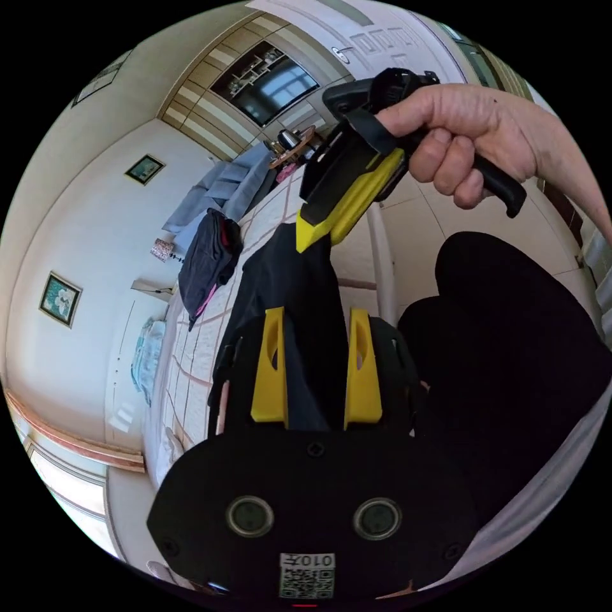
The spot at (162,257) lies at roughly 1.66 m from the camera.
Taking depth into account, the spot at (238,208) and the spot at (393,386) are 2.28 m apart.
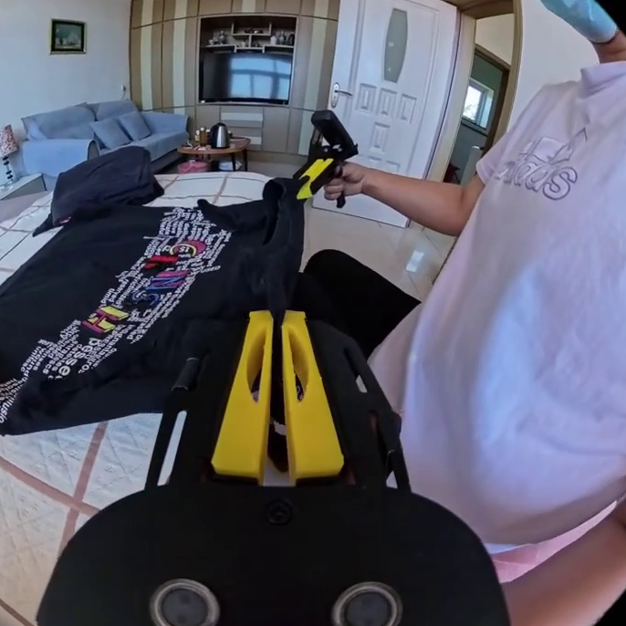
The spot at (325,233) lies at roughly 1.87 m from the camera.
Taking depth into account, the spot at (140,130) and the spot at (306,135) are 2.07 m apart.
